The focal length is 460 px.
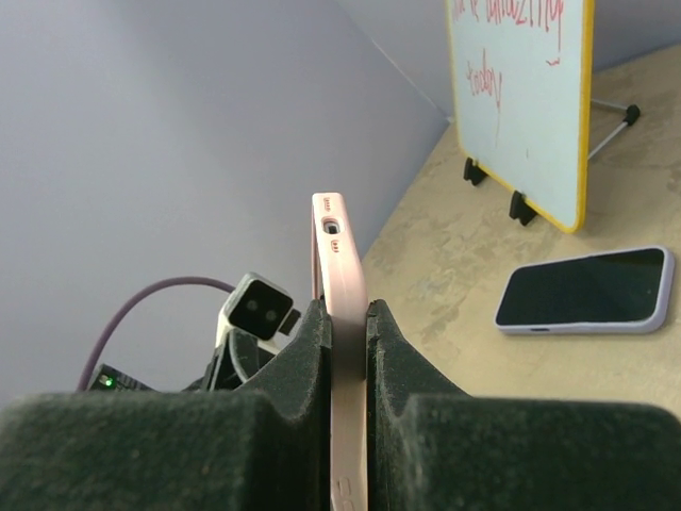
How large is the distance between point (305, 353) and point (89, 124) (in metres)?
0.698

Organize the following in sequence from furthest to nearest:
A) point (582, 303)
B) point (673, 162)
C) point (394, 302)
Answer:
1. point (394, 302)
2. point (673, 162)
3. point (582, 303)

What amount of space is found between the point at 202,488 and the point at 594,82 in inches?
26.74

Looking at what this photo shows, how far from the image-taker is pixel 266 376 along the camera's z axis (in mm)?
85

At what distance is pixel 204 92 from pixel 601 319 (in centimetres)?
63.5

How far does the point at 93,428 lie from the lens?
34 mm

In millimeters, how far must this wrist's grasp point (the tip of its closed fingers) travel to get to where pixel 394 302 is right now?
493

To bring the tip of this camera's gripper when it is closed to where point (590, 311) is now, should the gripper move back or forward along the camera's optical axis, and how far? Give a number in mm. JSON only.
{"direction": "forward", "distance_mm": 216}

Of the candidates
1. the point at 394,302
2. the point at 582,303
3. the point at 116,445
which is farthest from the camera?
the point at 394,302

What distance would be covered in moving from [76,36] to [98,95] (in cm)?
8.2

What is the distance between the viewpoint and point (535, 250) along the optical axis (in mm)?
475

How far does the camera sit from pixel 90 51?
663 mm

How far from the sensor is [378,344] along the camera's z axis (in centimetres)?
10.2

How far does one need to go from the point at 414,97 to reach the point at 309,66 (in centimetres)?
21.1

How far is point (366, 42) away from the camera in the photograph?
2.726 feet

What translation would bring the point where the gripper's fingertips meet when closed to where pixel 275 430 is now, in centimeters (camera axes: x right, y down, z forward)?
(-0.9, -0.4, -11.3)

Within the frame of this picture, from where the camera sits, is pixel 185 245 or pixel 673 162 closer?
pixel 673 162

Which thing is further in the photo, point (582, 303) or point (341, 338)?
point (582, 303)

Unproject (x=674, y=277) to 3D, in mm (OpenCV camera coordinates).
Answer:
(252, 16, 337)

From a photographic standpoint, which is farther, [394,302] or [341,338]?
[394,302]

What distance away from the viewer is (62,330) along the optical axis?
0.659 metres

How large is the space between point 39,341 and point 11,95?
0.334 m

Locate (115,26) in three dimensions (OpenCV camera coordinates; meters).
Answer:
(-0.323, -0.329, 0.674)

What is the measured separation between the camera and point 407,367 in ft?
0.293

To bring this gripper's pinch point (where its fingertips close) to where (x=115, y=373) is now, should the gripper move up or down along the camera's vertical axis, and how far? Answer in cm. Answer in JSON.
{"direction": "down", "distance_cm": 7.0}

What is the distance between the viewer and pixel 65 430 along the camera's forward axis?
0.034 meters

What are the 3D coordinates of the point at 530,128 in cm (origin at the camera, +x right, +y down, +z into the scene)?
(18.7, -12.5, 44.9)
